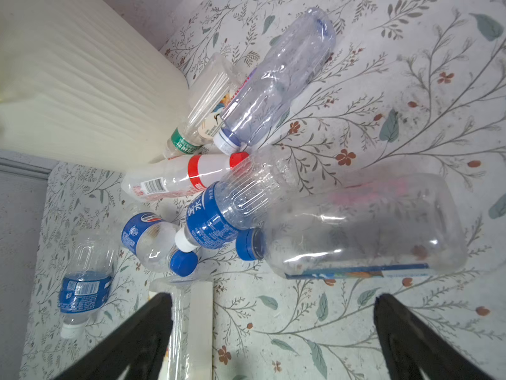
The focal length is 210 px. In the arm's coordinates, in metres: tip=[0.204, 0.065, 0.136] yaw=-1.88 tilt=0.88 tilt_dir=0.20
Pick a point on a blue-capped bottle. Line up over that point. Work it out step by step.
Blue-capped bottle: at (292, 62)
Spot straight below the gripper: (326, 282)
Gap right in the picture ~ -0.025 m
Gap up in the picture ~ 0.206 m
Picture right, in the arm's axes = (cos(yaw), sin(yaw)) = (cos(-1.88), sin(-1.88)) = (-0.304, -0.953)
Picture up, in the arm's axes = (-sin(yaw), cos(yaw)) = (0.953, -0.304)
Move = gap right * picture right + gap up * picture up = -0.025 * (-0.304, -0.953) + 0.206 * (0.953, -0.304) = (0.204, -0.039) m
Goal = tip + move = (0.204, 0.065) + (0.204, -0.039) = (0.408, 0.026) m
Length of the move = sqrt(0.204**2 + (-0.039)**2) = 0.208 m
Already lined up (within 0.02 m)? 0.208 >= 0.02, so no
